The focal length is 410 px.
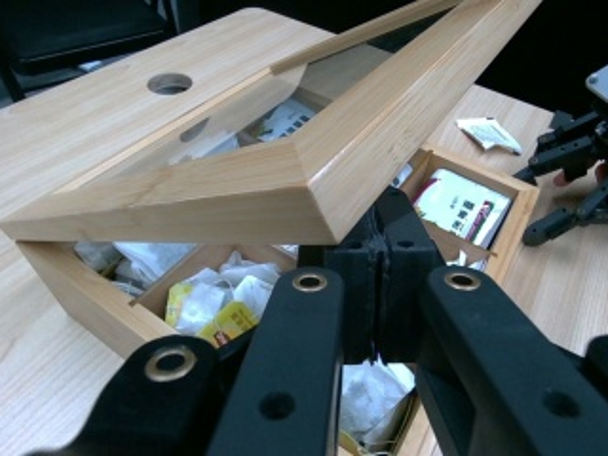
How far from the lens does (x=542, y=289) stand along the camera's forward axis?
30.8cm

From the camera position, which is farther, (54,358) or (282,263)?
(54,358)

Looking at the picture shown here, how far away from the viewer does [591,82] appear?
285 mm

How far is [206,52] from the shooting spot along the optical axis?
1.776 feet

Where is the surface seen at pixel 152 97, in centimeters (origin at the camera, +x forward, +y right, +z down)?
(45.9, -16.4, -14.2)

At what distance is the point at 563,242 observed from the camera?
344 mm

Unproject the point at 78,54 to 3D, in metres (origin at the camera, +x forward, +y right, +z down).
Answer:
(1.043, -0.552, -0.429)

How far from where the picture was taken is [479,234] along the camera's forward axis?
10.47 inches

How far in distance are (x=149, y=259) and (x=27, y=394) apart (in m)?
0.106

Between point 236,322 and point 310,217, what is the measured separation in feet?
0.464

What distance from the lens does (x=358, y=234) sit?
9.2cm

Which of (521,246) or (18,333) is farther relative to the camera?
(521,246)

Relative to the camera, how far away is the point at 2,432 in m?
0.229

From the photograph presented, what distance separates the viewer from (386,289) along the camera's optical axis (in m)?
0.086

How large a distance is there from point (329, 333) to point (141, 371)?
27mm

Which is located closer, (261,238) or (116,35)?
(261,238)

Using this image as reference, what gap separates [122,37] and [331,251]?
120.5 centimetres

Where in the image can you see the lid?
[215, 190]
